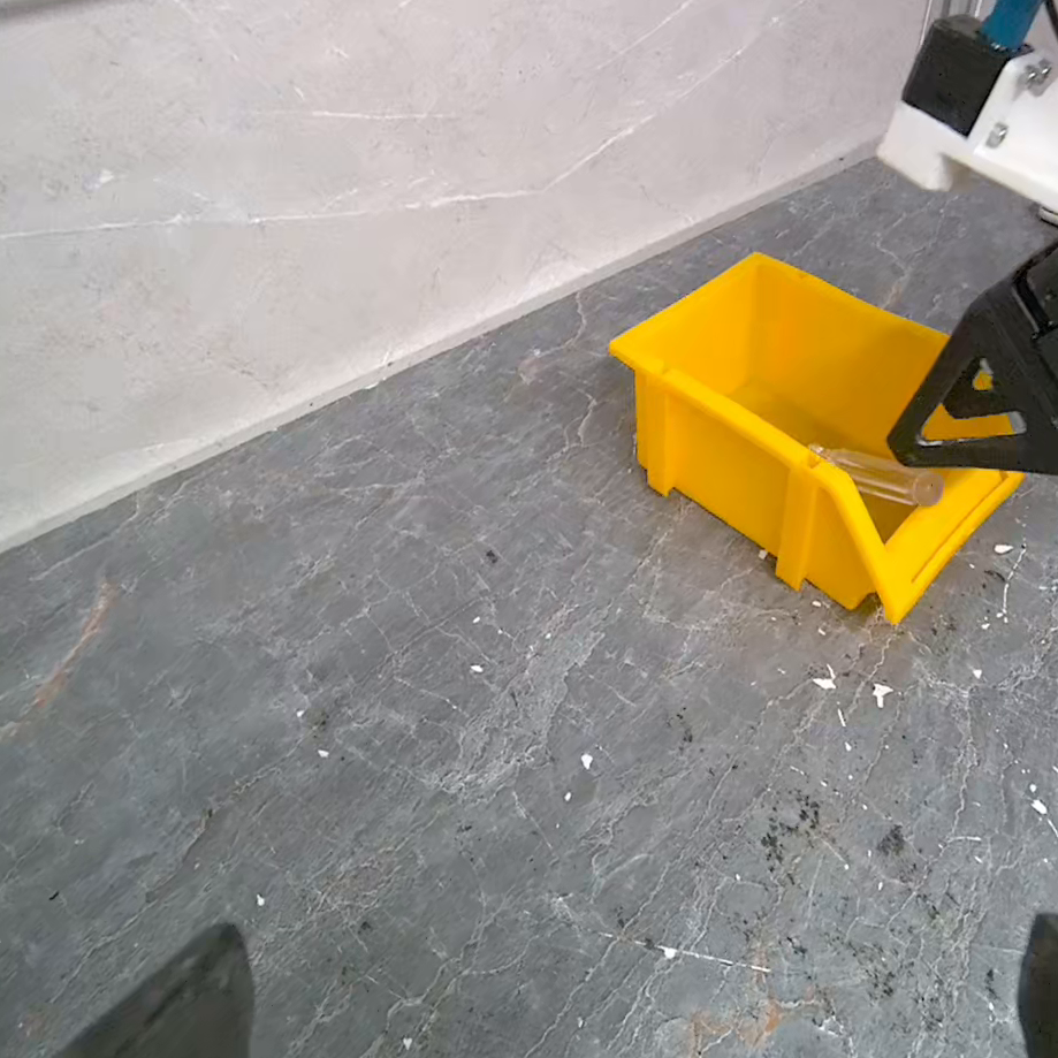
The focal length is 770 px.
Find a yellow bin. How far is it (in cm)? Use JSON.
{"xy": [773, 365], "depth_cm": 45.3}
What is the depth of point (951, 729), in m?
0.340
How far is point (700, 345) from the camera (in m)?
0.441
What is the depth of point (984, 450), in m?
0.287
